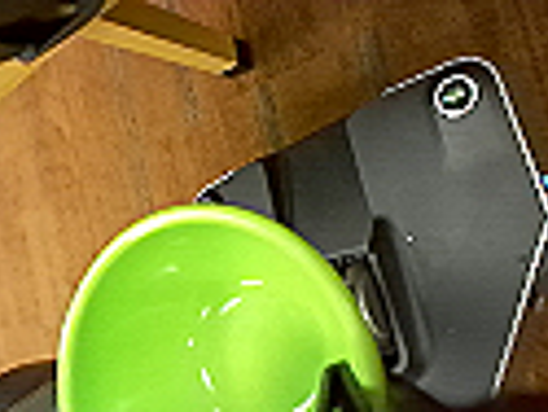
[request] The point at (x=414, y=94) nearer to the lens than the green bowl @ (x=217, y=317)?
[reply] No
